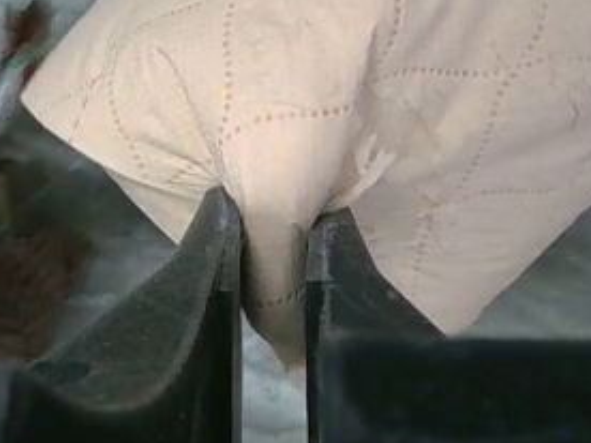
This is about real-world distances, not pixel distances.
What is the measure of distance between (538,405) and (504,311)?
23.4 centimetres

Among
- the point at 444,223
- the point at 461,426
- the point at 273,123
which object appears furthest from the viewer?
the point at 444,223

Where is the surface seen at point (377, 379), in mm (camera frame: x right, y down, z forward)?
(3, 7, 36)

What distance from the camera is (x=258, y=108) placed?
0.425 ft

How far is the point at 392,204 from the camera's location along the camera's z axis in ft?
0.479

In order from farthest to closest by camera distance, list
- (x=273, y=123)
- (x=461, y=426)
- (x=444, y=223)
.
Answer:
(x=444, y=223), (x=273, y=123), (x=461, y=426)

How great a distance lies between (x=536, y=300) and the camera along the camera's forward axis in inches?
10.24

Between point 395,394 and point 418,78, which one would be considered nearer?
point 395,394

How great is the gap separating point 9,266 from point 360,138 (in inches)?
4.52

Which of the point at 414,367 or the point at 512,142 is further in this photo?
the point at 512,142

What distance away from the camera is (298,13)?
0.132m

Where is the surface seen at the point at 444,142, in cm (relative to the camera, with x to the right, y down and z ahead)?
(2.6, -1.4, 14.3)

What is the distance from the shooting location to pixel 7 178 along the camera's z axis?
25.7 cm

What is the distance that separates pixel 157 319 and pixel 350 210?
5.2cm

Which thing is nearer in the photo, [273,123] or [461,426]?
[461,426]

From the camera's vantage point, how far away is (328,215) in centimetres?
13.4

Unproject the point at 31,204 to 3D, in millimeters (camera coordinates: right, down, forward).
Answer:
(-80, -6, 258)

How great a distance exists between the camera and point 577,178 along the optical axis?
15.9 cm

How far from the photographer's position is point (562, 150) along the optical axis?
0.153 m

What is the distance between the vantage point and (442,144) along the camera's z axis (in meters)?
0.143

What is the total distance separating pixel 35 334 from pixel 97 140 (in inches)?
3.32

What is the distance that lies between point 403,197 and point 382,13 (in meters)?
0.033
